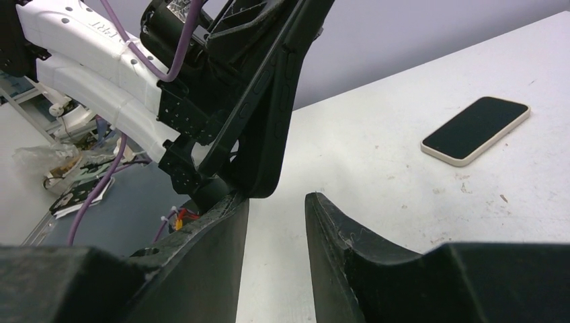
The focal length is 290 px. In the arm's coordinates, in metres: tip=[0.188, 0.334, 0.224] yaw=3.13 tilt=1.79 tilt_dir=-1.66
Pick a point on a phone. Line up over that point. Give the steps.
Phone: pixel (476, 130)
Going straight down, the gripper lands at: (276, 196)
Offset right in the picture ≈ 0.226 m
Offset up in the picture ≈ 0.254 m
Picture right, in the arm's axes = (cos(yaw), sin(yaw)) = (cos(3.13), sin(3.13)) = (-1.000, 0.012)
Picture up, in the arm's axes = (-sin(yaw), cos(yaw)) = (-0.012, -1.000)
Move = offset right × picture right + offset up × picture up = 0.226 × (-1.000, 0.012) + 0.254 × (-0.012, -1.000) = (-0.229, -0.251) m
Goal = tip + move = (0.188, 0.334) + (-0.229, -0.251) = (-0.041, 0.083) m
Distance to move = √((-0.229)² + (-0.251)²) = 0.340 m
Lined up before moving (within 0.02 m)? 0.340 ≥ 0.02, so no
